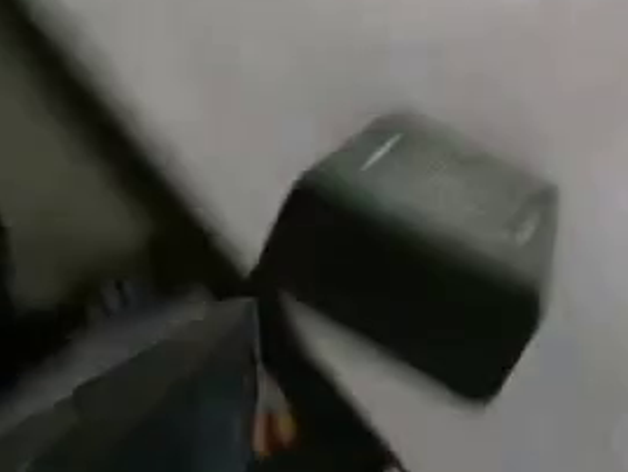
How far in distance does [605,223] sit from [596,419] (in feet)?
0.219

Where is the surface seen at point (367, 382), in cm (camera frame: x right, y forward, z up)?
(1.9, 26.0, -5.0)

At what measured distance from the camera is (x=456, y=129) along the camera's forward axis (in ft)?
0.725

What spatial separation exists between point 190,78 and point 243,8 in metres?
0.029

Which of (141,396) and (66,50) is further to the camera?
(66,50)

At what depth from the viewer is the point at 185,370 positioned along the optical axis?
0.273 feet

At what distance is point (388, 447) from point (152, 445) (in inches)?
8.10

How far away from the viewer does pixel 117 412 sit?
7.4cm

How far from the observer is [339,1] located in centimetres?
22.0

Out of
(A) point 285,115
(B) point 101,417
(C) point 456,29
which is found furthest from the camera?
(A) point 285,115

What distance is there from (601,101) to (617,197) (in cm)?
2.9

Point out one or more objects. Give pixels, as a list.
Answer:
- dark block (407, 253)

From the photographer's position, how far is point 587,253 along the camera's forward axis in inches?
8.72

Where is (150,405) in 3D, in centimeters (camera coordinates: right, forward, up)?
(-1.5, 7.5, -1.6)

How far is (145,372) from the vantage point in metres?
0.083

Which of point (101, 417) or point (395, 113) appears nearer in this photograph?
point (101, 417)

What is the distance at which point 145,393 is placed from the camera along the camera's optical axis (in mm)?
77

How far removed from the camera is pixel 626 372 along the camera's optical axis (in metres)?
0.230
